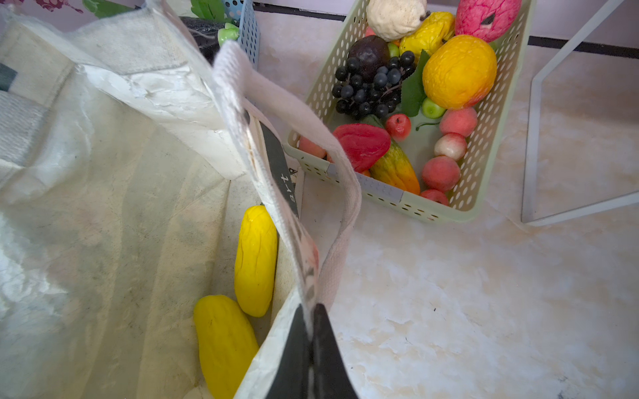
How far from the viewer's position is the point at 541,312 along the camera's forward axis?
23.4cm

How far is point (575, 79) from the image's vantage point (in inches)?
11.97

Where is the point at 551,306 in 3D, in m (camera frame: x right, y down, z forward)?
(0.253, 0.114, 0.234)

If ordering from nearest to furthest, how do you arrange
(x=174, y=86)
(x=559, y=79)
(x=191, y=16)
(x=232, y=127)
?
(x=232, y=127) < (x=174, y=86) < (x=559, y=79) < (x=191, y=16)

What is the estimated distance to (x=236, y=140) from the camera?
7.6 centimetres

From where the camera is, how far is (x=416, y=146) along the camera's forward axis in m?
0.311

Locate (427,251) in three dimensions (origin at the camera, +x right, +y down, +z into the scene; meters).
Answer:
(0.142, 0.070, 0.271)

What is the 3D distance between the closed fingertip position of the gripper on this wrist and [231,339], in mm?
192

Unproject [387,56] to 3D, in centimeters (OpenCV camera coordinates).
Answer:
(10.8, -17.7, 31.5)

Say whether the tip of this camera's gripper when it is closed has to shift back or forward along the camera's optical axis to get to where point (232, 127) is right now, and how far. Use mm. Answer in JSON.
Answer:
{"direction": "back", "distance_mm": 19}

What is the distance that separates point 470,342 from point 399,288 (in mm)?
82

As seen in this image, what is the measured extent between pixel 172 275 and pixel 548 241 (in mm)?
424

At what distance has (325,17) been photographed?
44.6cm

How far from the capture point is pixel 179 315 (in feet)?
0.815

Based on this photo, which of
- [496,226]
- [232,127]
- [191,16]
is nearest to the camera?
[232,127]

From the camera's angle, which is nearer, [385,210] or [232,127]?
[232,127]

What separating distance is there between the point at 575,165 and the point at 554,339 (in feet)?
0.630

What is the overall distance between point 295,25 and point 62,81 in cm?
40.4

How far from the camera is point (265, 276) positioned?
265 millimetres

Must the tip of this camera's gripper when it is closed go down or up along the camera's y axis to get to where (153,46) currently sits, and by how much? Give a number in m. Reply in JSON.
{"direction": "up", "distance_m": 0.127}

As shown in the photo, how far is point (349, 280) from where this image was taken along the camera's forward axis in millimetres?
278

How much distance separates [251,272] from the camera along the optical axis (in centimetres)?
26.4

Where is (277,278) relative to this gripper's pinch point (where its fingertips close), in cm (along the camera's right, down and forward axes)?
(-4.0, 5.0, 17.9)

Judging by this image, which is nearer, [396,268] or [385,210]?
[396,268]

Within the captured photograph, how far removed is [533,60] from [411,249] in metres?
0.319

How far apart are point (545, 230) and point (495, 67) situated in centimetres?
18.2

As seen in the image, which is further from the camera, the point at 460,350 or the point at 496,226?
the point at 496,226
